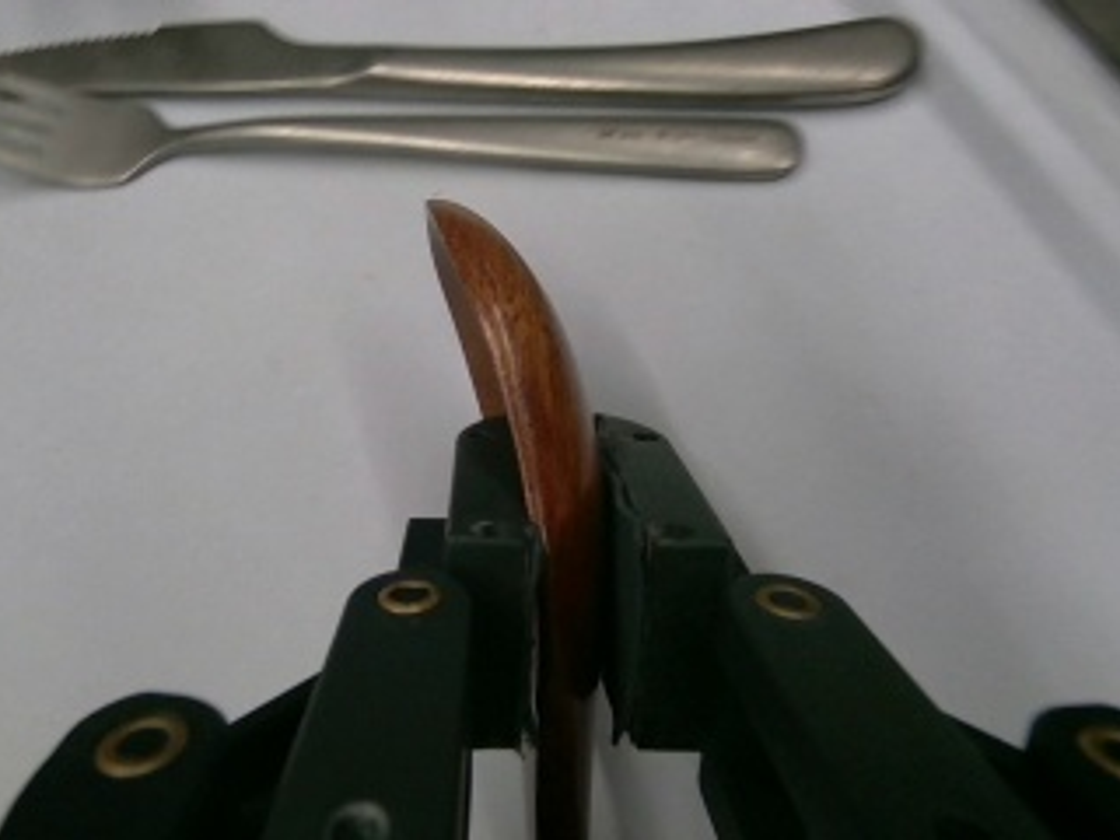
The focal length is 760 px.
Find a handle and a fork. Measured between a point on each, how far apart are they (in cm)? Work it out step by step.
Handle: pixel (848, 61), depth ~ 14.3 cm
Fork: pixel (78, 141), depth ~ 16.4 cm
Difference across the image ~ 15.7 cm
Depth difference = 16.4 - 14.3 = 2.1 cm
Total distance = sqrt(difference across the image**2 + depth difference**2) = sqrt(15.7**2 + 2.1**2) = 15.8 cm
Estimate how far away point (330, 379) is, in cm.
13.8
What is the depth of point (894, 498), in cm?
11.7
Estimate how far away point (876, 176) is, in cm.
13.8
